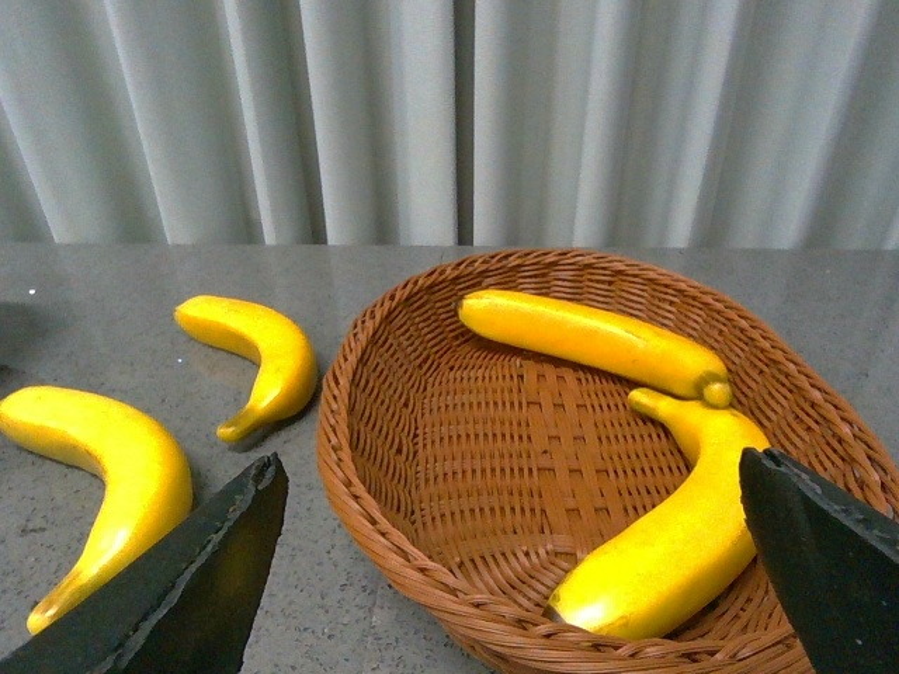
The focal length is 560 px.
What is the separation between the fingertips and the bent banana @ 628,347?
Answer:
Roughly 0.280 metres.
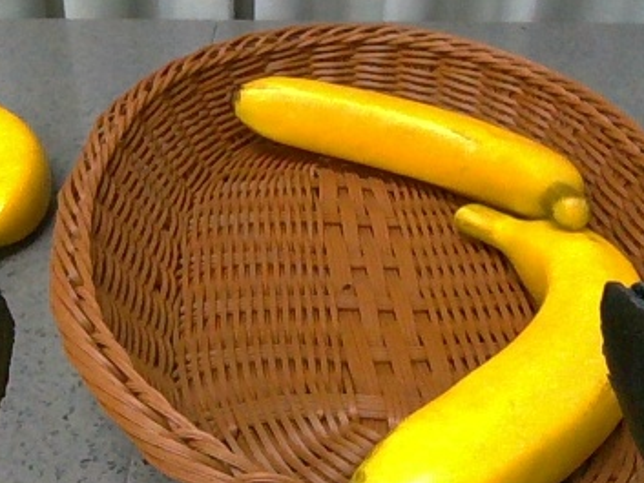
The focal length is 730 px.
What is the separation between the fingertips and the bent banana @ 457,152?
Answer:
Roughly 0.279 metres.
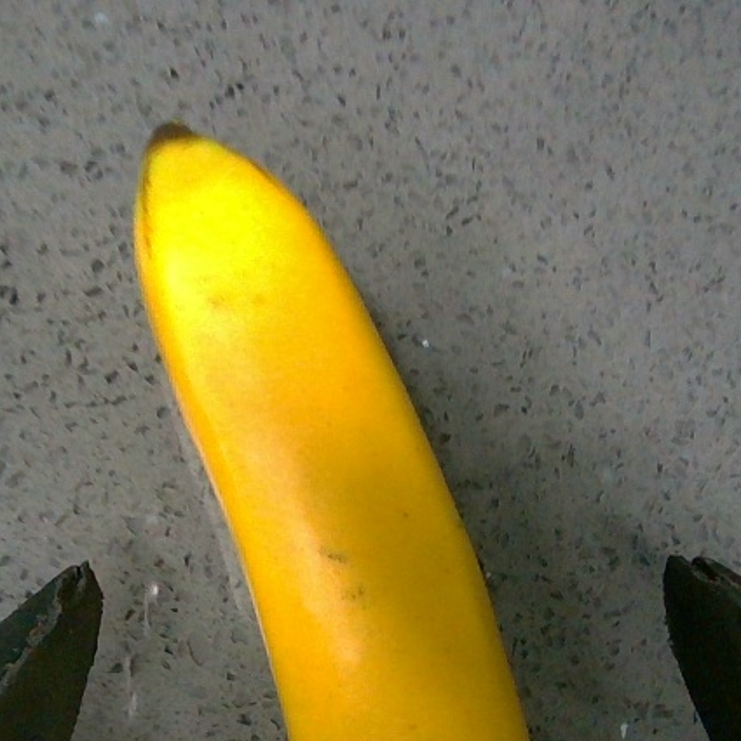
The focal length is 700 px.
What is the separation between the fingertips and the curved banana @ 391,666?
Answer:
Roughly 0.013 metres.
